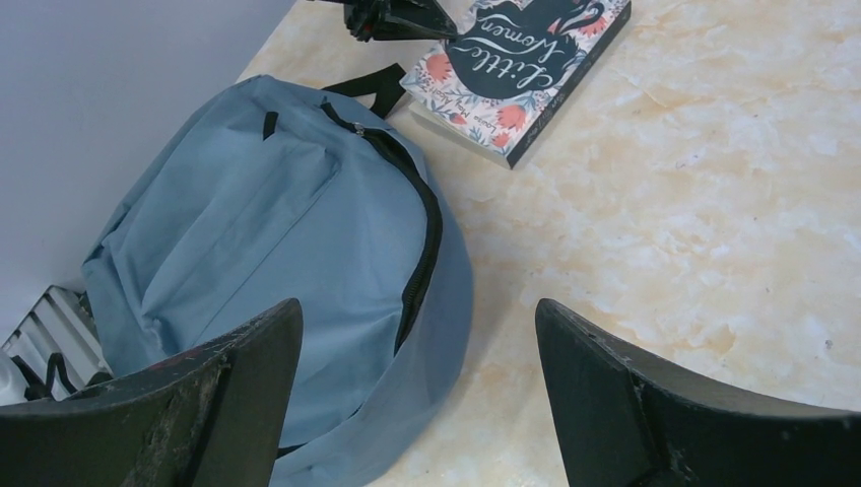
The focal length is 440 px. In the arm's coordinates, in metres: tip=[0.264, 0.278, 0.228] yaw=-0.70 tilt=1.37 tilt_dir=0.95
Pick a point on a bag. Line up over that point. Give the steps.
Bag: pixel (282, 207)
Spot straight below the gripper: (529, 400)
Gap right in the picture ≈ -0.182 m
Gap up in the picture ≈ 0.158 m
Picture right, in the arm's axes = (cos(yaw), sin(yaw)) = (cos(-0.70), sin(-0.70)) = (0.765, -0.644)
Picture up, in the arm's axes = (-sin(yaw), cos(yaw)) = (0.644, 0.765)
Move = gap right × picture right + gap up × picture up = -0.182 × (0.765, -0.644) + 0.158 × (0.644, 0.765) = (-0.037, 0.238) m
Goal = tip + move = (0.264, 0.278) + (-0.037, 0.238) = (0.227, 0.516) m
Length of the move = √((-0.037)² + 0.238²) = 0.241 m
Lined up before the move (within 0.02 m)? 0.241 ≥ 0.02, so no
